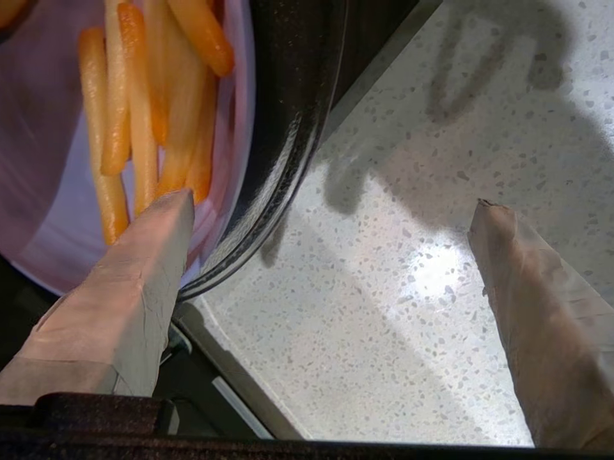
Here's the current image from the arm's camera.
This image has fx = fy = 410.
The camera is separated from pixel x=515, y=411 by 22 centimetres.
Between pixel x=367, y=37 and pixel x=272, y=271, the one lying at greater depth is pixel x=272, y=271.
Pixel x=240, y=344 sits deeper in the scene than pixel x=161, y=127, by 14 centimetres.
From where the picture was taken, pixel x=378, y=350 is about 24 centimetres away.
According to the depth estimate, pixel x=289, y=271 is 25 centimetres from the camera.
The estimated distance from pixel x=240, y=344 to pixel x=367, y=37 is 22 centimetres.
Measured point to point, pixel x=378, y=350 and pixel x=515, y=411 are 8 centimetres apart.
